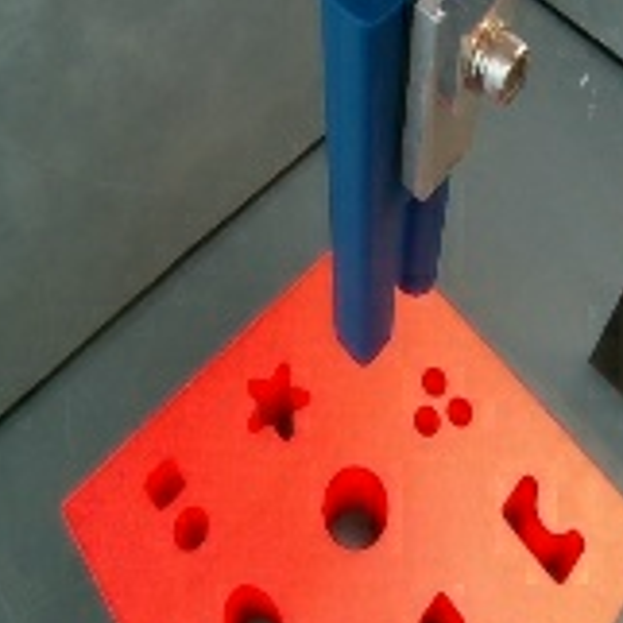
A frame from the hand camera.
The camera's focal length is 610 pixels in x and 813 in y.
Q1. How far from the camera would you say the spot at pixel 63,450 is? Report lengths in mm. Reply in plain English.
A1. Relative to the camera, the spot at pixel 63,450 sits at a depth of 408mm.

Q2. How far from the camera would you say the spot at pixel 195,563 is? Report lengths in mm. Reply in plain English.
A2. Relative to the camera, the spot at pixel 195,563 sits at a depth of 326mm.

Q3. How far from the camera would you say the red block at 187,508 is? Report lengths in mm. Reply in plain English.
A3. Relative to the camera, the red block at 187,508 sits at a depth of 339mm.

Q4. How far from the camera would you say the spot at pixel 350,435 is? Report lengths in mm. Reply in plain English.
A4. Relative to the camera, the spot at pixel 350,435 sits at a depth of 351mm.

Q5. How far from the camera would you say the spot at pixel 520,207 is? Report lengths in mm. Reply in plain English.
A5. Relative to the camera, the spot at pixel 520,207 sits at a depth of 479mm.

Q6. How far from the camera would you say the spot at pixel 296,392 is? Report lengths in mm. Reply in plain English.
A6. Relative to the camera, the spot at pixel 296,392 sits at a depth of 367mm.

